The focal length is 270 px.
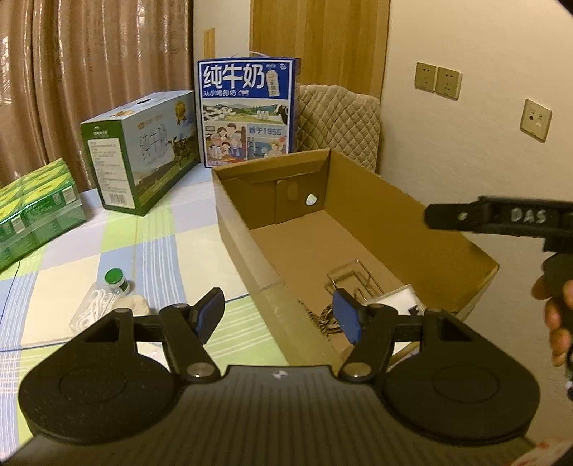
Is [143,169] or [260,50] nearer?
[143,169]

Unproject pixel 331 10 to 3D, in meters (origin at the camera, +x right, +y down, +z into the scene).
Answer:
(0.152, -0.639, 0.583)

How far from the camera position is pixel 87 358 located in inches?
2.10

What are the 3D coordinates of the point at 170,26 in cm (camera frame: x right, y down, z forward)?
(-57.1, -105.1, 101.9)

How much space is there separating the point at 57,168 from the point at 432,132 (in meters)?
1.07

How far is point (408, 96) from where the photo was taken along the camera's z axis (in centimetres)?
75.4

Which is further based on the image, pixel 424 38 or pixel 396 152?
pixel 396 152

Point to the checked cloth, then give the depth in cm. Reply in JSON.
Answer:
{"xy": [172, 247], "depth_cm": 42.6}

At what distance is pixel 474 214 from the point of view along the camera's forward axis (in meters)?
0.13

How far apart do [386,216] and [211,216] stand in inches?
12.38

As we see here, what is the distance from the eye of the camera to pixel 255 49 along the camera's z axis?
0.58m

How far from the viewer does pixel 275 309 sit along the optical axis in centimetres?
24.6

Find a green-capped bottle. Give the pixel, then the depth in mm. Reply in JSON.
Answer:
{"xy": [117, 280], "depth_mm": 320}

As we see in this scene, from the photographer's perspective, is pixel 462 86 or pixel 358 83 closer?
pixel 462 86

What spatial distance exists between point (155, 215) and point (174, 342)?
1.589 feet

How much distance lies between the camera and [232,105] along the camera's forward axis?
1.835 feet

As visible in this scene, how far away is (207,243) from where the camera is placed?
0.44 m

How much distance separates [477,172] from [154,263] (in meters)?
0.84

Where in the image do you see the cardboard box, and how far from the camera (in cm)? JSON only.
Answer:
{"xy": [244, 229], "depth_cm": 27.0}

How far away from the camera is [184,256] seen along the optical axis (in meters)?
0.41
